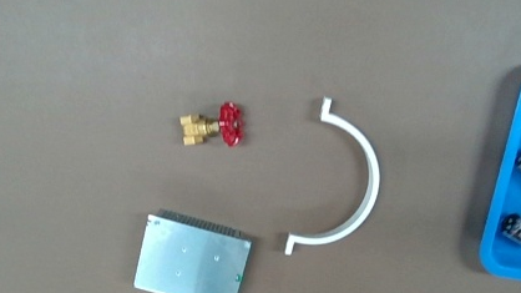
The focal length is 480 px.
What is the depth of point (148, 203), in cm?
62.5
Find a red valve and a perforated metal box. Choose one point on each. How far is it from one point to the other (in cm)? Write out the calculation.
Red valve: at (229, 121), depth ≈ 55.9 cm
Perforated metal box: at (193, 258), depth ≈ 60.0 cm
Difference in the image plane ≈ 17.1 cm
Depth difference = 60.0 - 55.9 = 4.1 cm
Total distance = √(difference in the image plane² + depth difference²) = √(17.1² + 4.1²) = 17.6 cm
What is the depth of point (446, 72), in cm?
57.6
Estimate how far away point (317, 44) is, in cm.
57.4
